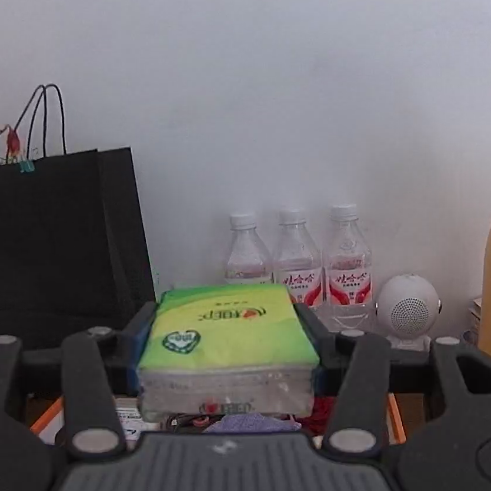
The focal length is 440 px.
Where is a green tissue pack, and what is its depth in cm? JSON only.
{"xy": [229, 349], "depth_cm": 10.6}
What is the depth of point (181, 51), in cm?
56.8
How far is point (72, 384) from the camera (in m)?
0.072
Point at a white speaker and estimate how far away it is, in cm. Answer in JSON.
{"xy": [408, 304], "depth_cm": 49.0}
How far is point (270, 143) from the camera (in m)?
0.565
